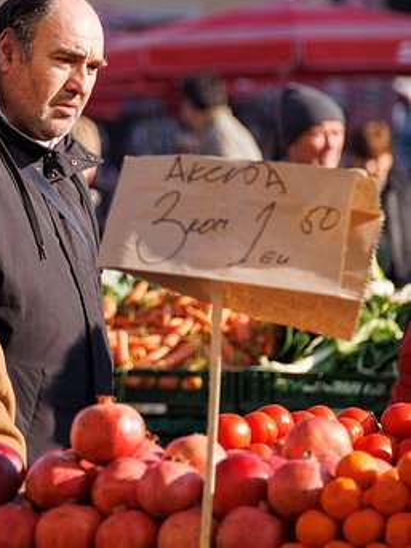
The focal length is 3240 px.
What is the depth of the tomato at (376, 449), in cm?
558.4
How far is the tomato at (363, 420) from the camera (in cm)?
606.5
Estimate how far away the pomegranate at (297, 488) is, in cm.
486.0
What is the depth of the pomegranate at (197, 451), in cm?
508.5
